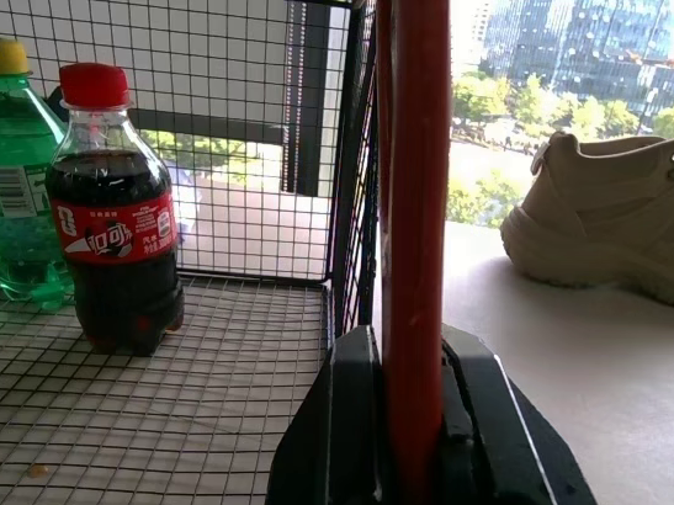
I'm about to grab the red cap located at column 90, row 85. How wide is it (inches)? 0.8 inches.
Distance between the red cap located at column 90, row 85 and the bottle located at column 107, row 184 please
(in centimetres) 4.4 centimetres.
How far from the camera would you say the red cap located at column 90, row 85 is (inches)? 8.6 inches.
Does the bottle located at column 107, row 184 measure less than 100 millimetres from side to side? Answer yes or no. Yes.
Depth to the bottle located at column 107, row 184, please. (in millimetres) 231 millimetres.
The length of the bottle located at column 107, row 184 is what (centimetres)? 15.5 centimetres.
